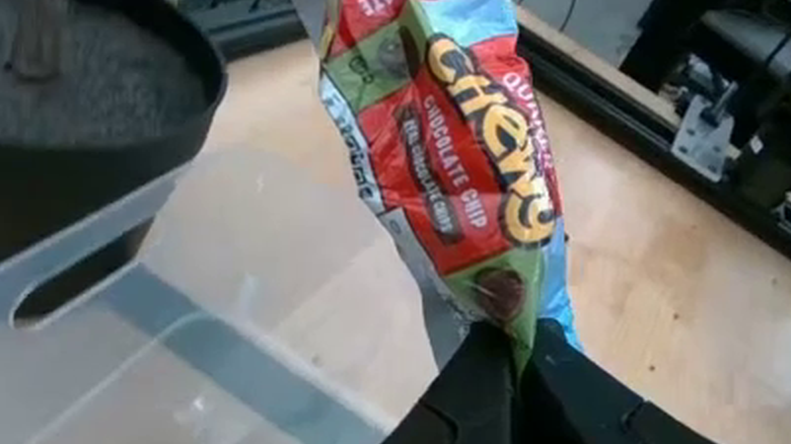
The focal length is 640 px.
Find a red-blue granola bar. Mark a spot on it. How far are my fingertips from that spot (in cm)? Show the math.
Where the fingertips would meet: at (502, 341), depth ≈ 11.0 cm
Red-blue granola bar: at (448, 103), depth ≈ 9.1 cm
Ahead = object depth - fingertip depth = 9.1 - 11.0 = -1.9 cm
Right of the fingertips ≈ -0.9 cm
Down from the fingertips ≈ -3.7 cm
Distance = √(ahead² + right² + down²) = √((-1.9)² + (-0.9)² + (-3.7)²) = 4.3 cm
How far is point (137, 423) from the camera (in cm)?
22.9
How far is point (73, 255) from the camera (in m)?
0.184
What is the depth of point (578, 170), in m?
0.510
